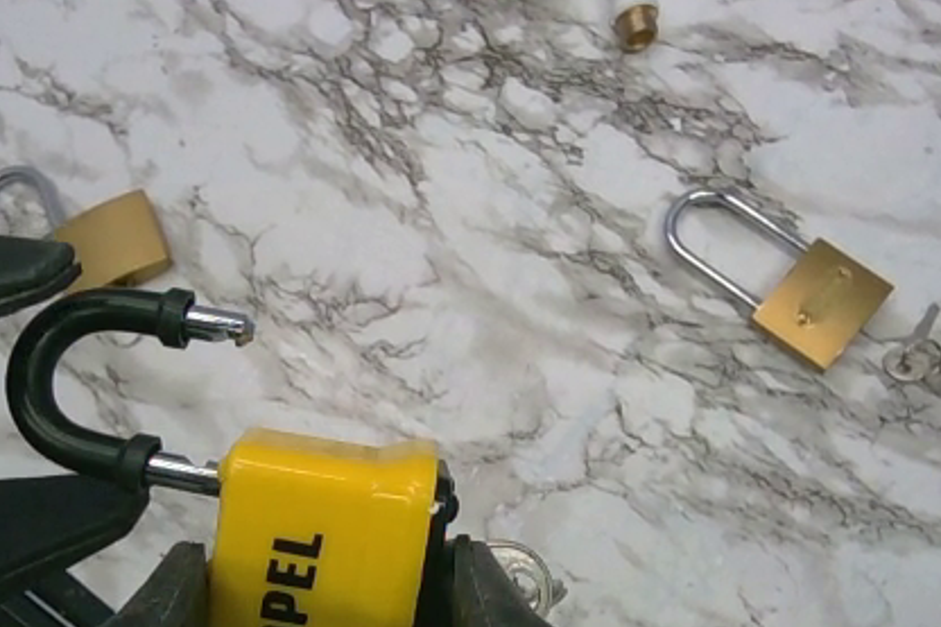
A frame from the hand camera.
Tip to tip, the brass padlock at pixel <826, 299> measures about 11 centimeters.
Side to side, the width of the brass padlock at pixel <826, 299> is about 5 centimeters.
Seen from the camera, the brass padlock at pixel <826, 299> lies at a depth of 44 centimeters.
